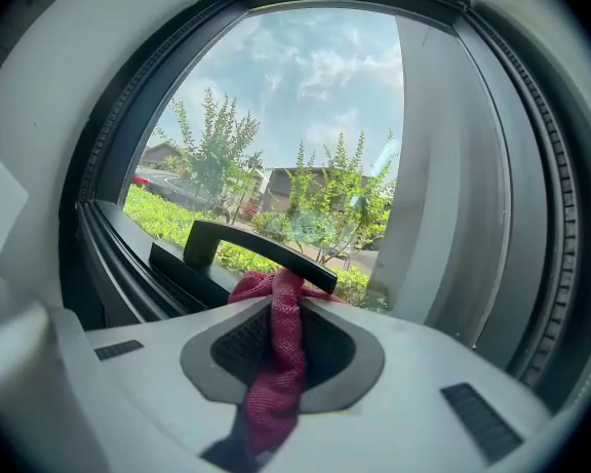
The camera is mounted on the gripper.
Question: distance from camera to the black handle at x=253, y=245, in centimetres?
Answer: It's about 11.0 cm away.

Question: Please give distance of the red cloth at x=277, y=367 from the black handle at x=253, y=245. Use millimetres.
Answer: I get 85 mm.

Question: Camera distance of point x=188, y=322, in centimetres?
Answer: It's roughly 6.0 cm from the lens.

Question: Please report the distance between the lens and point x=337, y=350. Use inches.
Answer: 2.7 in from the camera.

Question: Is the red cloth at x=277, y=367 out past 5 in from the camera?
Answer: No.

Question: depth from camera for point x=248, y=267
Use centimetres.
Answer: The camera is 58.8 cm from point x=248, y=267.

